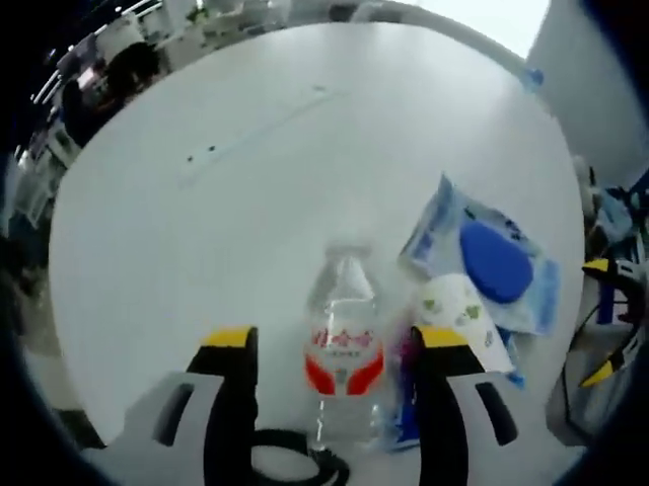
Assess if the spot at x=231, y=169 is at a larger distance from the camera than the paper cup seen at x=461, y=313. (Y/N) Y
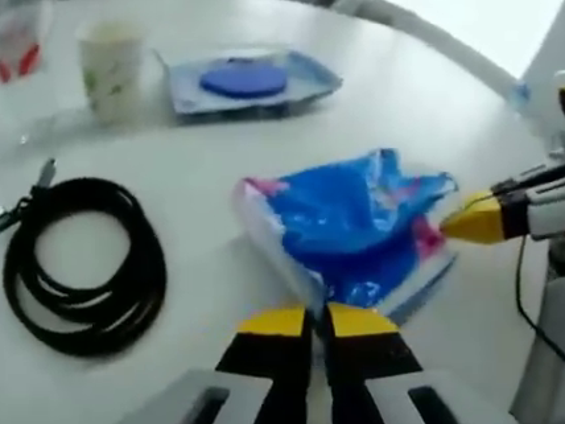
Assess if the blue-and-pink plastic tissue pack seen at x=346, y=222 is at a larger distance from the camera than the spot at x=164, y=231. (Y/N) N
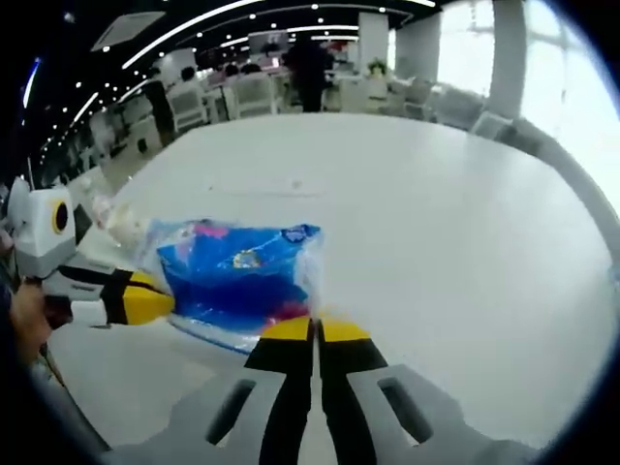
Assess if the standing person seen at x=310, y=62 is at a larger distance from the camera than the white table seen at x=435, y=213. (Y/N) Y
